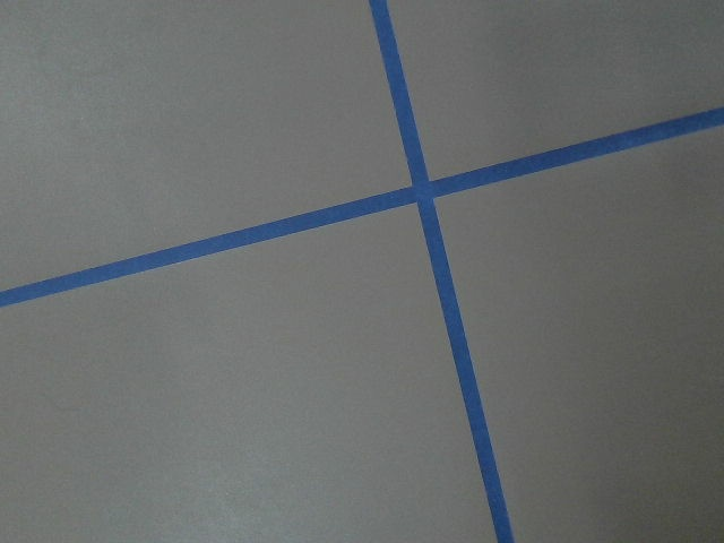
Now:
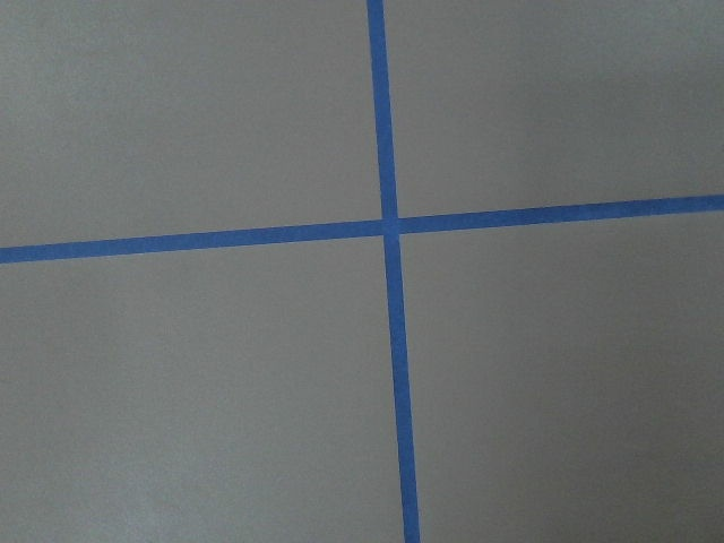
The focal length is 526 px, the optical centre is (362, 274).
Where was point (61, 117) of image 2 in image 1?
[78, 141]
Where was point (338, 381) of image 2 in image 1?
[396, 358]
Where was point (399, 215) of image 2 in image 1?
[430, 178]
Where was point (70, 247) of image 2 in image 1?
[110, 267]
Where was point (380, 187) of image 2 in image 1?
[405, 152]
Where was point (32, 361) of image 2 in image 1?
[93, 385]
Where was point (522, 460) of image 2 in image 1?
[599, 410]
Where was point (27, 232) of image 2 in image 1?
[67, 260]
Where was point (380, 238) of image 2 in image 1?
[414, 205]
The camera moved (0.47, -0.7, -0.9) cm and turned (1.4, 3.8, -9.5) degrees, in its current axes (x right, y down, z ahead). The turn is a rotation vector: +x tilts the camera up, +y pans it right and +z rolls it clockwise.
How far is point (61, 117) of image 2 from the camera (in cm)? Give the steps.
Match in image 1: (78, 141)
Lens distortion: small
Without the rotation = (78, 141) rotated by (-1.4, -3.8, 9.5) degrees = (60, 101)
Disparity in y = 101 - 117 = -16 px
Pixels from centre = 101 - 274 = -173 px
Depth = (focal length * move down - pixels from centre * move ahead) / disparity = (526 * (-0.7) - (-173) * (-0.9)) / (-16) = (-368.2 - 155.7) / (-16) = -523.9 / (-16) = 32.7 cm
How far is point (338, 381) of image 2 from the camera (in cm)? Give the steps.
Match in image 1: (396, 358)
Lens distortion: small
Without the rotation = (396, 358) rotated by (-1.4, -3.8, 9.5) degrees = (346, 373)
Disparity in x = 346 - 338 = 8 px, too small to triangulate
Estimated depth ~ 33.2 cm
